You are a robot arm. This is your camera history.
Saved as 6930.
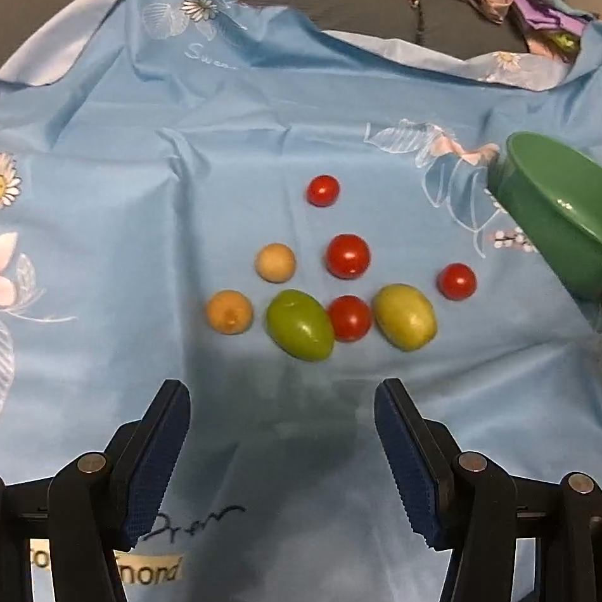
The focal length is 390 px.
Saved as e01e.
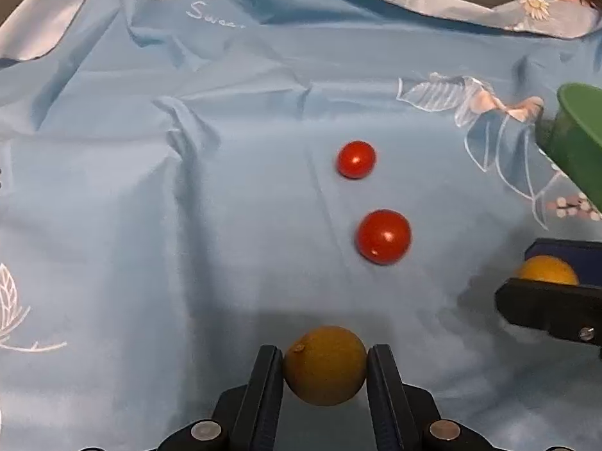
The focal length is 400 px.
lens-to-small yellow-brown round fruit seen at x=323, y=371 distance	11 centimetres
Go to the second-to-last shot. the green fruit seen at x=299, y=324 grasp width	4 centimetres
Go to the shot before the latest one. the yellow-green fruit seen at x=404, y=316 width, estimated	4 centimetres
